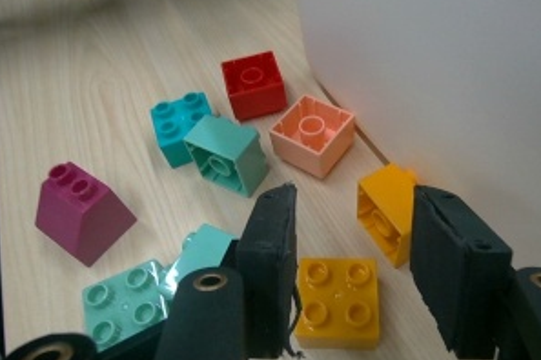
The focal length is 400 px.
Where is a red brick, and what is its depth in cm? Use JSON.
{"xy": [254, 82], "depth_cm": 22.3}
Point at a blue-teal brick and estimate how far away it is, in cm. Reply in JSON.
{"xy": [177, 122], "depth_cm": 21.3}
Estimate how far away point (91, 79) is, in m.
0.269
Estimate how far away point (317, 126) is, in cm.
20.6
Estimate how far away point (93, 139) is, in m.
0.236
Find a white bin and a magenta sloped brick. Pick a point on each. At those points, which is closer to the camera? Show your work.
White bin: at (520, 110), depth ≈ 10.3 cm
Magenta sloped brick: at (81, 211), depth ≈ 17.1 cm
Depths: 10.3 < 17.1
Closer to the camera: white bin
